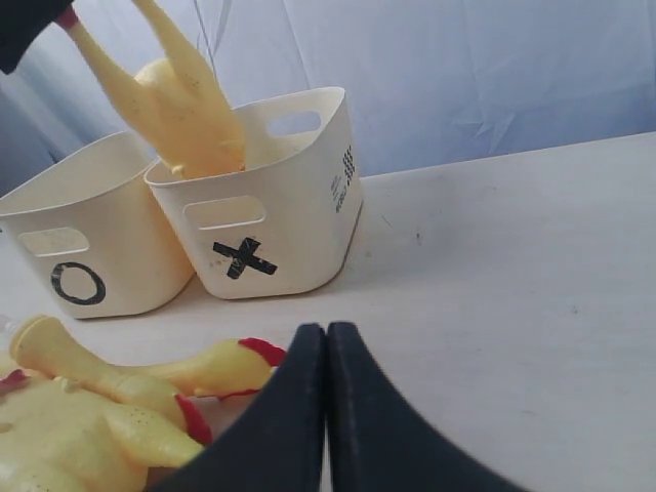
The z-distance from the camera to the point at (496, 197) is 559 millimetres.
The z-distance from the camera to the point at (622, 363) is 334 millimetres.
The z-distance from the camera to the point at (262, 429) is 74 millimetres.
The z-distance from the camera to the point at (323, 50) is 755 millimetres.
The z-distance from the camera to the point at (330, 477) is 101 millimetres.
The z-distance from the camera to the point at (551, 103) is 721 millimetres.
